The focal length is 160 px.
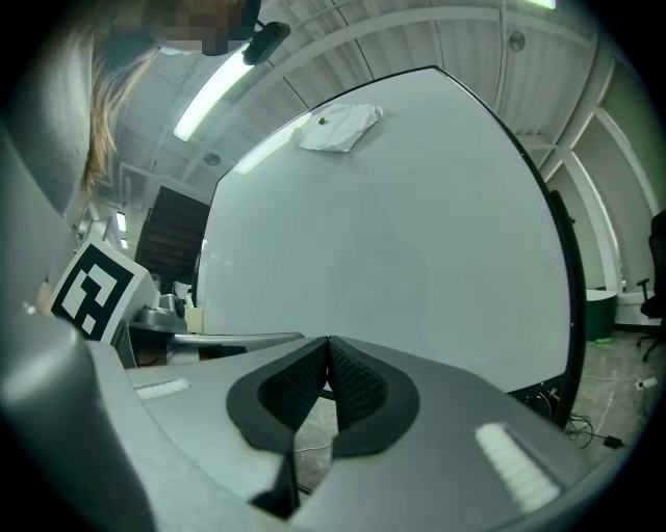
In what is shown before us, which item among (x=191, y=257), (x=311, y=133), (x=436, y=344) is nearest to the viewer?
(x=436, y=344)

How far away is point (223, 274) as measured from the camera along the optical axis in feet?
1.52

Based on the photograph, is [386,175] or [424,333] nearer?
[424,333]

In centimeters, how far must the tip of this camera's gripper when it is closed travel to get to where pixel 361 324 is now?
14.8

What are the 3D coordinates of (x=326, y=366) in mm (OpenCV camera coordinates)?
(-5, 74, 96)

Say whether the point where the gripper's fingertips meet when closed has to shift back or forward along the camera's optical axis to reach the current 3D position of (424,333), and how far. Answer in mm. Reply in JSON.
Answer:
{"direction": "forward", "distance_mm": 85}

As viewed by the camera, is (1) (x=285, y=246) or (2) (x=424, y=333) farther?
(1) (x=285, y=246)

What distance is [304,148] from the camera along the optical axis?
39.0 cm

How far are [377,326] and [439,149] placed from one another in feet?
1.10

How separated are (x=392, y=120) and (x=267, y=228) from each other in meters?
0.41

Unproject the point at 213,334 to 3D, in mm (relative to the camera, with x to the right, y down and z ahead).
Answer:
(-419, 260, 443)

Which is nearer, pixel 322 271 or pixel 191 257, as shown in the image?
pixel 322 271

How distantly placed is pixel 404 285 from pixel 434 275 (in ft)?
0.15

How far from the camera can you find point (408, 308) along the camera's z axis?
0.21 m

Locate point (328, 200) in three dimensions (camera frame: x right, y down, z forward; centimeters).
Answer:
(-0.9, -12.7, 31.4)

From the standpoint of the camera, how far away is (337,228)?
0.29 m

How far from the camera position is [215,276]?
48.9 centimetres

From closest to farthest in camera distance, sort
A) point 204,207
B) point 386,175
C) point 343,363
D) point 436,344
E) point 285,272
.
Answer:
point 343,363
point 436,344
point 386,175
point 285,272
point 204,207

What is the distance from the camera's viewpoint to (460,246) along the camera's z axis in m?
0.19

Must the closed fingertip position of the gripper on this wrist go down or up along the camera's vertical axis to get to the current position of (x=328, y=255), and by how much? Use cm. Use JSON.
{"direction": "up", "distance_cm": 6.4}

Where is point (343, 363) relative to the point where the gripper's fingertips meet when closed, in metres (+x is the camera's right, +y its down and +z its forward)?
(0.014, 0.008, -0.024)

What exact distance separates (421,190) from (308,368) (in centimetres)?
28.5

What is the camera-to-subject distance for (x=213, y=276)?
49.8 cm

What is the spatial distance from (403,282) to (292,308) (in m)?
0.21

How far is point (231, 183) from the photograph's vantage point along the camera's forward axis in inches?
23.45

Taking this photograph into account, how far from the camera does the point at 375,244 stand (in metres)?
0.25

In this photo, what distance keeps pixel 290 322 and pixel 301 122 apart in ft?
2.09
